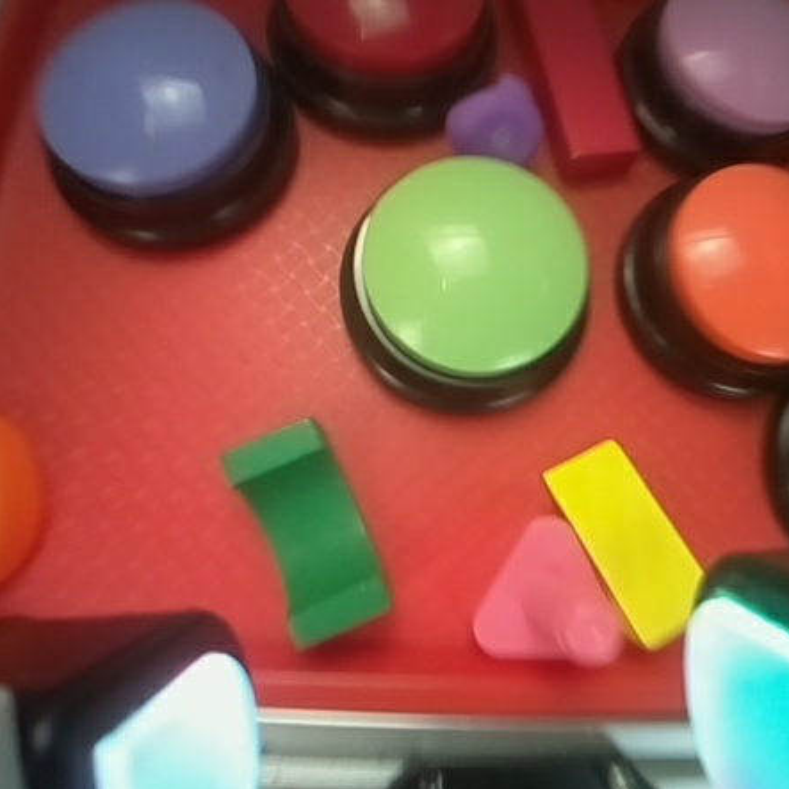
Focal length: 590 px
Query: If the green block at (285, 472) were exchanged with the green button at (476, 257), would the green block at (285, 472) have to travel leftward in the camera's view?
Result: no
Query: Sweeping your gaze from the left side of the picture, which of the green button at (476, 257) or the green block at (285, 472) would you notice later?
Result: the green button
